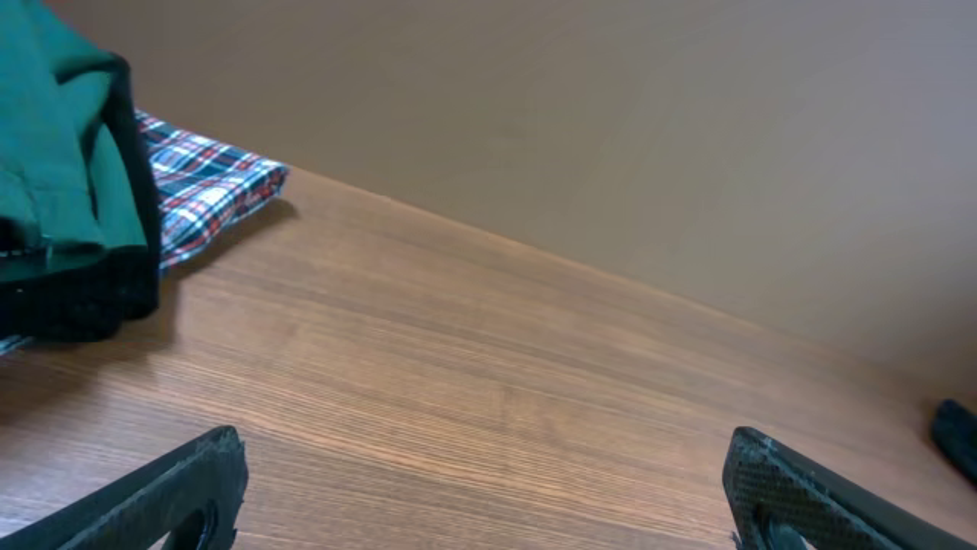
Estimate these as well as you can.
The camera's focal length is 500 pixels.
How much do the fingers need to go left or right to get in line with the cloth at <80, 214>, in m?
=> 0.213 m to the left, roughly.
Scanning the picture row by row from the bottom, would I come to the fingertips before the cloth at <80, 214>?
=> Yes.
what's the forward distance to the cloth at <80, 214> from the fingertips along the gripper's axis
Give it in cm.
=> Around 17.2 cm to go.
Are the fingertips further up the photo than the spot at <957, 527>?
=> Yes.
